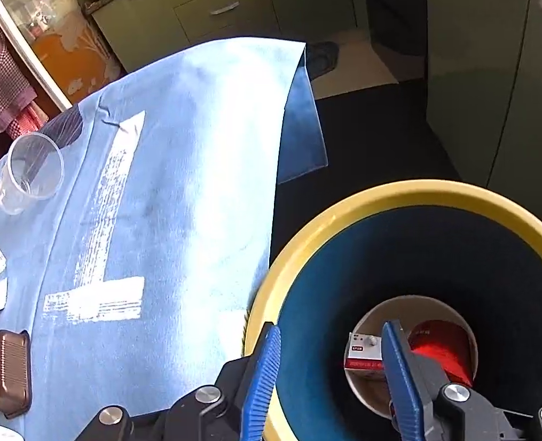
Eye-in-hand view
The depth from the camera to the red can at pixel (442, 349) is 25.5 cm.
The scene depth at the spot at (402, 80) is 115.5 cm.
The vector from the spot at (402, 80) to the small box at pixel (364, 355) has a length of 119.6 cm.
